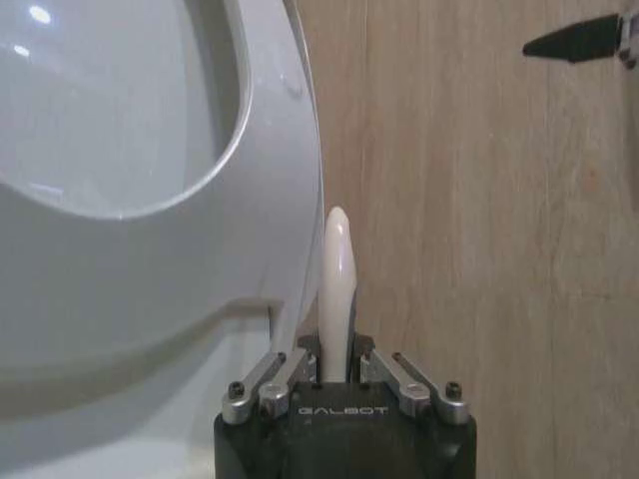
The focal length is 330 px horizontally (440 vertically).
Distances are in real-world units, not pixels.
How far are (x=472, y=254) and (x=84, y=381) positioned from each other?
490 mm

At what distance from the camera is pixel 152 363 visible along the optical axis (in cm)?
22.4

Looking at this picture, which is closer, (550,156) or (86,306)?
(86,306)

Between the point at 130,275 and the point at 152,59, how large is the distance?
0.521 ft

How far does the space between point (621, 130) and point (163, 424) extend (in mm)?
565

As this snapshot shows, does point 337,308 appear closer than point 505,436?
Yes

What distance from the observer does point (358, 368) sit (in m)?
0.17

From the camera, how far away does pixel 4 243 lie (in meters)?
0.15

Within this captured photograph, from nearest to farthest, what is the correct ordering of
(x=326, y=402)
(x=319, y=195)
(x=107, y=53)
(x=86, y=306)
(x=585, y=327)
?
(x=326, y=402), (x=86, y=306), (x=107, y=53), (x=319, y=195), (x=585, y=327)

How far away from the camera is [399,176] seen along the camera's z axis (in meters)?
0.59

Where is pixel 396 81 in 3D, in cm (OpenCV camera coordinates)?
(14.5, -23.2, 62.2)

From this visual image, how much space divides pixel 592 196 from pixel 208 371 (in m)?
0.49

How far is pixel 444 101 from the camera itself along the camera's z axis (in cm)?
55.9

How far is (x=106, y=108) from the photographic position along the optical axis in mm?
241

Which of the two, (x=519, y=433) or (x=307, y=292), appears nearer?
(x=307, y=292)

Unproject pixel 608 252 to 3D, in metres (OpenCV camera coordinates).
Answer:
(0.361, 0.011, 0.400)

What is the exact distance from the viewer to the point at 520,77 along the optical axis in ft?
1.60

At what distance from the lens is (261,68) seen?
269mm

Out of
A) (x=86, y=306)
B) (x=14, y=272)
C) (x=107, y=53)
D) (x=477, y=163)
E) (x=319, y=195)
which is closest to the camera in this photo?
(x=14, y=272)

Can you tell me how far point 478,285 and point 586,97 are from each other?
238mm

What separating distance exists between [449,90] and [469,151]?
94mm

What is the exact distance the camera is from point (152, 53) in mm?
274

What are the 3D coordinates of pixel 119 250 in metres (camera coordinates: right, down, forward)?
(-0.115, 0.004, 0.182)
